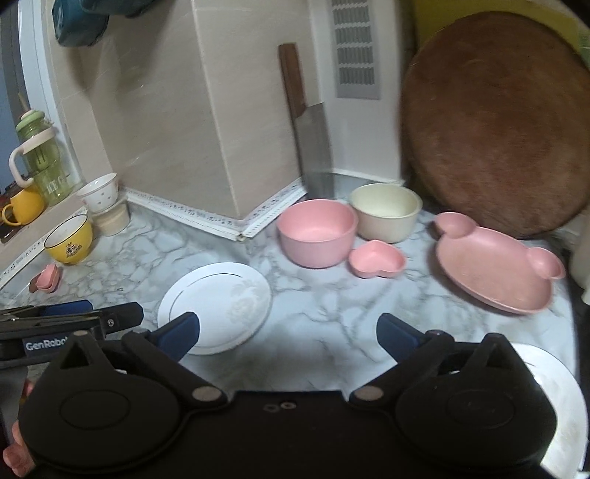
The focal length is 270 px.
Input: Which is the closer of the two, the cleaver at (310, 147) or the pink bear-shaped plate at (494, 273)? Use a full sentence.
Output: Between the cleaver at (310, 147) and the pink bear-shaped plate at (494, 273), the one closer to the camera is the pink bear-shaped plate.
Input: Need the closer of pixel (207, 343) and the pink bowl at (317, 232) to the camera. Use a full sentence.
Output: Of pixel (207, 343) and the pink bowl at (317, 232), the shallower in depth is pixel (207, 343).
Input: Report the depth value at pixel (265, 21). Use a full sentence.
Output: The camera sees pixel (265, 21) at a depth of 27.6 centimeters.
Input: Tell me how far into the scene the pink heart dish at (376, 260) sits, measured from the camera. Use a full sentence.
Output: Measured from the camera, the pink heart dish at (376, 260) is 38.3 centimeters away.
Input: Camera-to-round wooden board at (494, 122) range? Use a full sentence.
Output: The round wooden board at (494, 122) appears at a camera distance of 28.1 centimeters.
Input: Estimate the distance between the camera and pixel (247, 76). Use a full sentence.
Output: The distance between the camera and pixel (247, 76) comes out to 29.4 centimeters.
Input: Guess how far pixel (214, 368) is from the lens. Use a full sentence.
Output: From where the picture was taken, pixel (214, 368) is about 27.9 centimeters away.
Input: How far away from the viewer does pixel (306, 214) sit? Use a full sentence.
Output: Measured from the camera, pixel (306, 214) is 42.9 centimeters away.
